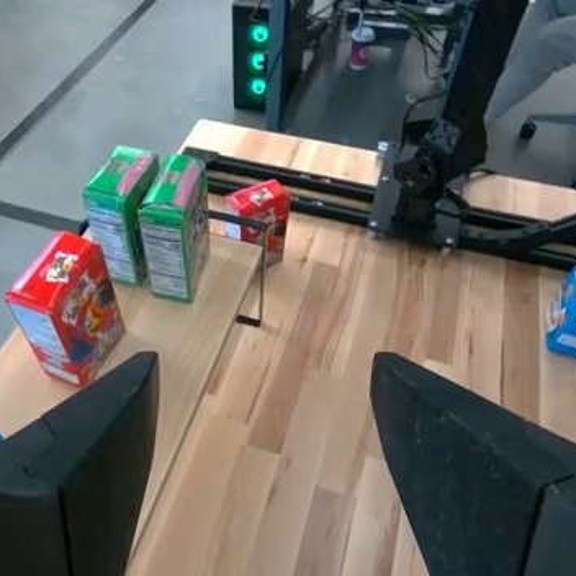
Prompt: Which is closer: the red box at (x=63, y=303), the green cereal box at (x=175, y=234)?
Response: The red box is nearer.

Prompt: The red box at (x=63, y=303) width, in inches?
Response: 3.2 inches

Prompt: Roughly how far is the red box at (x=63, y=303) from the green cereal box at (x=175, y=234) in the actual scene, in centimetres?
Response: Just about 11.4 centimetres.

